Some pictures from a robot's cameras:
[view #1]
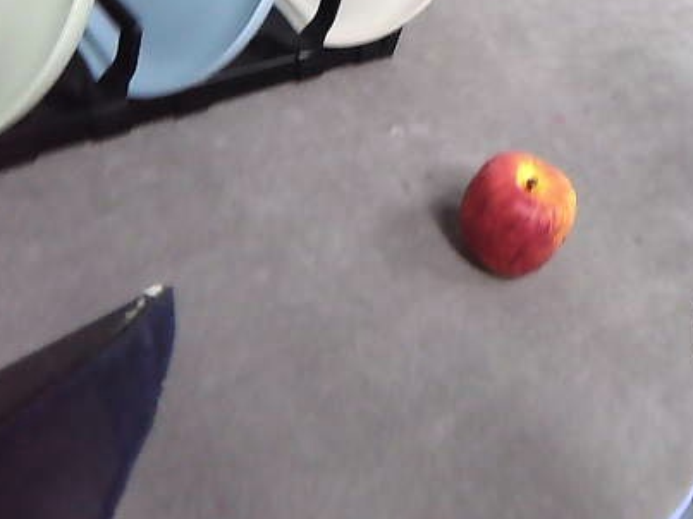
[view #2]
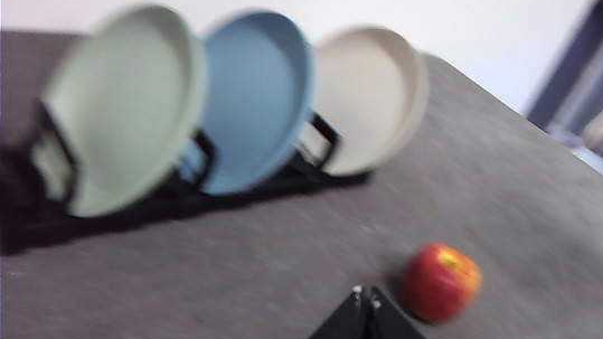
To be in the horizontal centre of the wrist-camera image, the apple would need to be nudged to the left.
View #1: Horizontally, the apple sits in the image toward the right.
